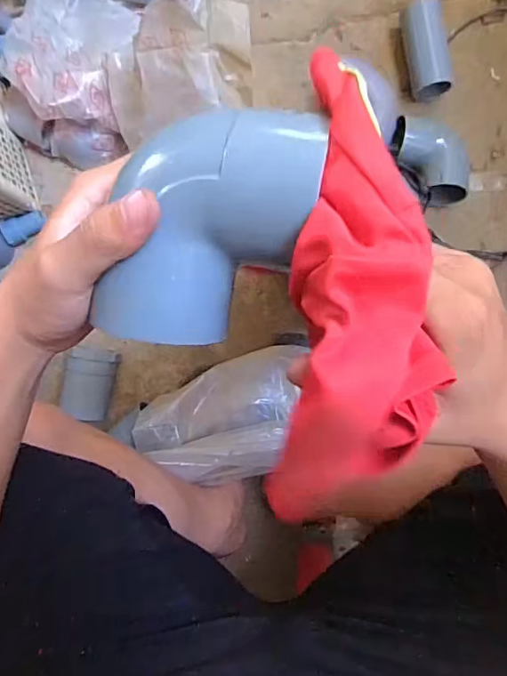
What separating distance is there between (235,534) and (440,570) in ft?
1.00

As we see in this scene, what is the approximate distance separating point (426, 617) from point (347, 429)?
0.31m

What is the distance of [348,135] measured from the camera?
0.600 feet

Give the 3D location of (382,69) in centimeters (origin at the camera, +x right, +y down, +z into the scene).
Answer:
(19.0, -39.4, 73.4)

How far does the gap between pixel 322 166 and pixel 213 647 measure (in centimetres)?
39.0

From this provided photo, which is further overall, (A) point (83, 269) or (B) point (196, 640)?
(B) point (196, 640)

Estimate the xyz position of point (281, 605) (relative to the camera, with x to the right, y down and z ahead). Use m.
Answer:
(0.024, 0.230, 0.431)

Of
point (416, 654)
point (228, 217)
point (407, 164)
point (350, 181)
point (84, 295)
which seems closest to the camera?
point (350, 181)

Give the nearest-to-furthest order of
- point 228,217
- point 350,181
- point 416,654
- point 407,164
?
point 350,181, point 228,217, point 416,654, point 407,164

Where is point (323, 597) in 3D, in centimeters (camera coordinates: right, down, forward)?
(6.0, 22.3, 42.9)

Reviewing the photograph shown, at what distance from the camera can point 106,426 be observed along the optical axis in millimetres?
734

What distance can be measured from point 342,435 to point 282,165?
0.338ft

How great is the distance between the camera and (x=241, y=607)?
428 mm

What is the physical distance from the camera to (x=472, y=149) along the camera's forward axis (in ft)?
2.41

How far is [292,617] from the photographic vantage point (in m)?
0.42

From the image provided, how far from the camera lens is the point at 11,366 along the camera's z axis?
0.25 m

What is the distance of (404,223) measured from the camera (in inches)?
6.99

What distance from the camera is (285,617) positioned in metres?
0.42

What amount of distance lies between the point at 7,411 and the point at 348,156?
20.9cm

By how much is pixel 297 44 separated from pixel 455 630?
75.8cm

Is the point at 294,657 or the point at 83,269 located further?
the point at 294,657

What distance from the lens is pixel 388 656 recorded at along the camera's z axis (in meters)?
0.40

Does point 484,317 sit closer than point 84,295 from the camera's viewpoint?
Yes
